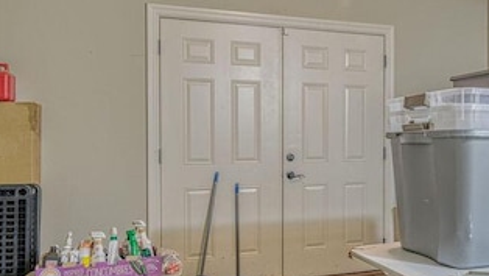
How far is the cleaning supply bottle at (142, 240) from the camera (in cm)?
260.4
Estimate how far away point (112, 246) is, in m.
2.518
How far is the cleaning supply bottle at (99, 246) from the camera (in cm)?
250.6
